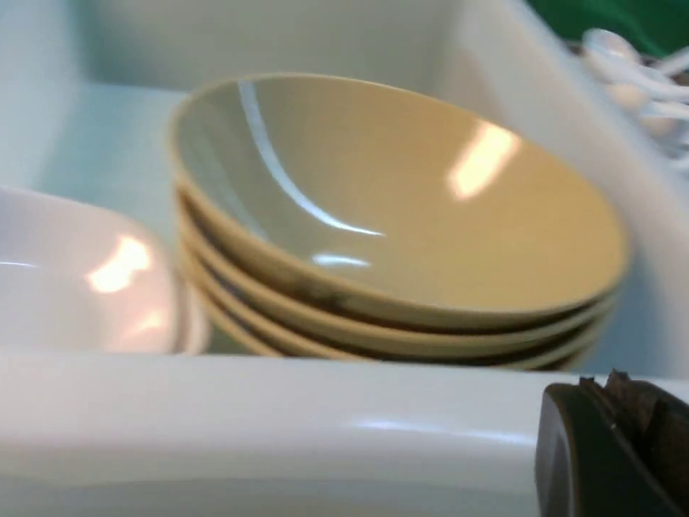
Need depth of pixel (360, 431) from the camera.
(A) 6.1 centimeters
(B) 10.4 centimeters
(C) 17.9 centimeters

C

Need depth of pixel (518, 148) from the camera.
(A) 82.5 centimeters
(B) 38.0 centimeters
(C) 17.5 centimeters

B

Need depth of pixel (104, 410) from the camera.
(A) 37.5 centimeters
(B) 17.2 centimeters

B

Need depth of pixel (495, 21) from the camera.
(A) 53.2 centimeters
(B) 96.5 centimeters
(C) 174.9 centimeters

A

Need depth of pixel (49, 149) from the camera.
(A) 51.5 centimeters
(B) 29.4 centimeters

A

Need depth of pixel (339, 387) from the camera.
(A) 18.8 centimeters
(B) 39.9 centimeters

A

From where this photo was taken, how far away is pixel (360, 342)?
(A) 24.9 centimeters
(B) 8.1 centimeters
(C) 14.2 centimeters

A

